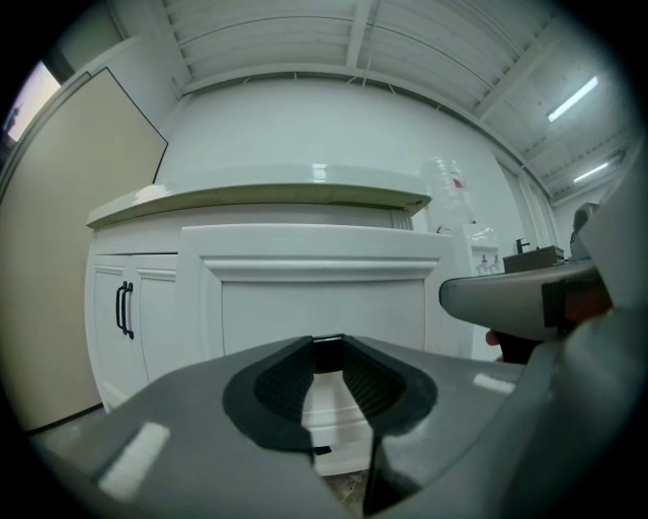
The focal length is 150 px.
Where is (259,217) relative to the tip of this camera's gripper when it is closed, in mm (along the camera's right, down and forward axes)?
(-122, -127, 136)

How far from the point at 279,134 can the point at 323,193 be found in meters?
0.995

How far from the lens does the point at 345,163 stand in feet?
2.703

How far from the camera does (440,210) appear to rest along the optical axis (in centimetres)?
69.1

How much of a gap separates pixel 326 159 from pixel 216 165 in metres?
0.699

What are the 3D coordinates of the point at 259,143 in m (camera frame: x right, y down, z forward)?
(-0.429, -0.758, 0.806)

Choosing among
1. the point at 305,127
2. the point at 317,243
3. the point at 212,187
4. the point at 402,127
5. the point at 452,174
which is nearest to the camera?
the point at 317,243

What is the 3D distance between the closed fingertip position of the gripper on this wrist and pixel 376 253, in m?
0.072

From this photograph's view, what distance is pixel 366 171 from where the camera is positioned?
22.9cm

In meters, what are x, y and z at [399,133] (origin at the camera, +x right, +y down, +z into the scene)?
(0.591, -1.019, 0.949)

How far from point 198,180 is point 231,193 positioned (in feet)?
0.230

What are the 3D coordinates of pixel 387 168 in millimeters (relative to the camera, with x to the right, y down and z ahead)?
(391, -581, 851)

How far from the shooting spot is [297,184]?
0.217 m

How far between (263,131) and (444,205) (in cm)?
123.1

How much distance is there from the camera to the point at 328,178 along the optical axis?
220 millimetres

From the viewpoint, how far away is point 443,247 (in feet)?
0.479

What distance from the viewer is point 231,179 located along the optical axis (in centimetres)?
20.6

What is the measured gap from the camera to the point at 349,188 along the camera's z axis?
0.227 metres

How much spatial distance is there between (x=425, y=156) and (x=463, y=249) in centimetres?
88.3

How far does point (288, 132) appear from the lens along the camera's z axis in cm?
84.2

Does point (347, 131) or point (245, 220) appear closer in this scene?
point (245, 220)

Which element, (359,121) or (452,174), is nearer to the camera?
(452,174)

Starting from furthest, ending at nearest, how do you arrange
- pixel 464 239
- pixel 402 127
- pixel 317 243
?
pixel 402 127
pixel 464 239
pixel 317 243

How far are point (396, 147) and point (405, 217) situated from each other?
103.0 centimetres

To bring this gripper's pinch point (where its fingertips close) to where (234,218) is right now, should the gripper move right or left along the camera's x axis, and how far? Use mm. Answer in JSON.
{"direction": "left", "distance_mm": 168}

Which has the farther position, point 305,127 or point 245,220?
point 305,127
